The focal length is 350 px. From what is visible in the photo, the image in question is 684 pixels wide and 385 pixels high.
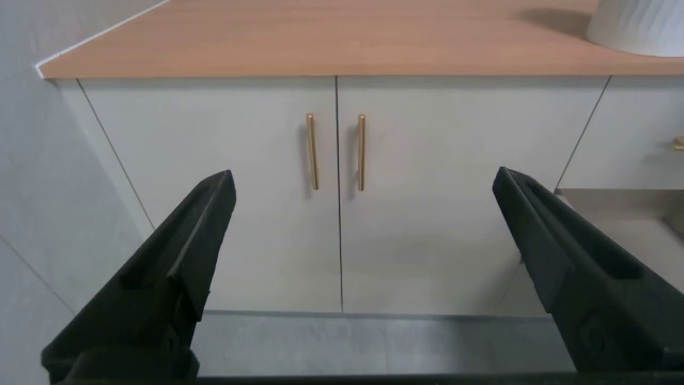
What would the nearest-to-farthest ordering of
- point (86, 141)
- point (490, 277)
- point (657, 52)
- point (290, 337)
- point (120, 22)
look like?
1. point (657, 52)
2. point (86, 141)
3. point (120, 22)
4. point (490, 277)
5. point (290, 337)

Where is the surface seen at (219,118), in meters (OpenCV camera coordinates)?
(-0.174, -0.114, 0.503)

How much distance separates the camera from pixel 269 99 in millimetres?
482

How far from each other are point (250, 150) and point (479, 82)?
33.9 cm

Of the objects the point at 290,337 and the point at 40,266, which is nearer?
the point at 40,266

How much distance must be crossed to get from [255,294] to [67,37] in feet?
1.904

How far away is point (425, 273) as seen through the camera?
0.737 metres

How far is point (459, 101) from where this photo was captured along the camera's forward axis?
1.552 feet

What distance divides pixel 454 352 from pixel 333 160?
2.088 ft

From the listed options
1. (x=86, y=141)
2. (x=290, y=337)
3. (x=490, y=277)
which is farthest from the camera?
(x=290, y=337)

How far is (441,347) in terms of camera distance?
89.6 centimetres

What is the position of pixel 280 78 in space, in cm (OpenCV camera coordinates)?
(-7.9, -15.6, 46.1)

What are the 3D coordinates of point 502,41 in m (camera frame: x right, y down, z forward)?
(0.241, -0.232, 0.516)

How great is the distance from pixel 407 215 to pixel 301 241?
208mm

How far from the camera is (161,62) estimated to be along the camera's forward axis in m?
0.458

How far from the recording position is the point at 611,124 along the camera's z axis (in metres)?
0.491

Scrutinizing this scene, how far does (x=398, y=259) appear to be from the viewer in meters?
0.708

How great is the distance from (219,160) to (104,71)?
7.42 inches

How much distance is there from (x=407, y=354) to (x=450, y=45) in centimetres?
72.7

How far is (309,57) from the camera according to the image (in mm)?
462

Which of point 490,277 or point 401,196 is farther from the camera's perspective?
point 490,277

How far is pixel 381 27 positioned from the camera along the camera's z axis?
58.8cm

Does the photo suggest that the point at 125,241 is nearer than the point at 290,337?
Yes
